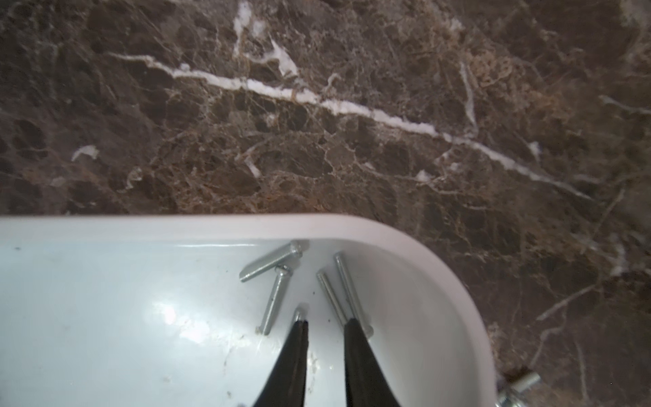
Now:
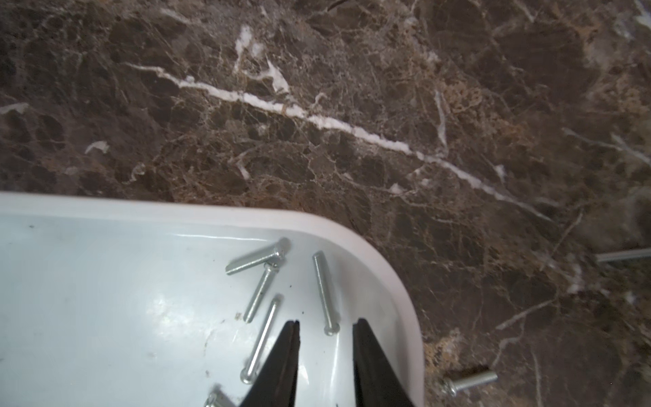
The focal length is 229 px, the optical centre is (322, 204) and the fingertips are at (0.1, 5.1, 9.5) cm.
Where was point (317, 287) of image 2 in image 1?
[343, 291]
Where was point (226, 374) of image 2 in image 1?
[250, 393]
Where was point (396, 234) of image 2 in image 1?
[426, 226]
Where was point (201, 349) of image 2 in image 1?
[221, 369]
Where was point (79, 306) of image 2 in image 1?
[80, 333]
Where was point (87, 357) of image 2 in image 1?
[94, 388]
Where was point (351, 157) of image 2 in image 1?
[372, 145]
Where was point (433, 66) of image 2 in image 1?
[457, 35]
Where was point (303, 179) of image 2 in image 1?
[320, 173]
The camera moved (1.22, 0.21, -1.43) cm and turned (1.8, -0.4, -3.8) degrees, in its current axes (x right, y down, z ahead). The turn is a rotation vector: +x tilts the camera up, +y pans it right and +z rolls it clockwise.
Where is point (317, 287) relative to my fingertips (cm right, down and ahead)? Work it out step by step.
Same point in image 1: (343, 291)
Lens distortion: small
Without the rotation = (343, 291) rotated by (-1.8, 0.4, 3.8) degrees = (339, 301)
Parallax in x = 339 − 317 = 22 px
Pixels from centre = 339 − 322 = 17 px
Depth = (focal length × move right − pixels from centre × move ahead) ÷ parallax = (229 × 1.22 − 17 × (-1.43)) ÷ 22 = (279.38 − (-24.31)) ÷ 22 = 303.69 ÷ 22 = 13.8 cm
Right of the camera ≈ -0.3 cm
Down from the camera ≈ 4.7 cm
Offset = (right, down, depth) − fingertips = (-0.3, 4.7, 13.8) − (0.1, 5.1, 9.5) = (-0.4, -0.4, 4.3) cm
Between the fingers? no
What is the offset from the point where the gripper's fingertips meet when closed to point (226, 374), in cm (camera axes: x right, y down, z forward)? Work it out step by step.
Same point in image 1: (250, 393)
Lens distortion: small
Without the rotation = (250, 393) rotated by (-1.8, 0.4, 3.8) degrees = (237, 400)
Parallax in y = 400 − 374 = 26 px
Pixels from centre = 400 − 204 = 196 px
Depth = (focal length × move down − pixels from centre × move ahead) ÷ parallax = (229 × 0.21 − 196 × (-1.43)) ÷ 26 = (48.09 − (-280.28)) ÷ 26 = 328.37 ÷ 26 = 12.6 cm
Right of the camera ≈ -5.3 cm
Down from the camera ≈ 8.8 cm
Offset = (right, down, depth) − fingertips = (-5.3, 8.8, 12.6) − (0.1, 5.1, 9.5) = (-5.4, 3.7, 3.1) cm
Between the fingers? no
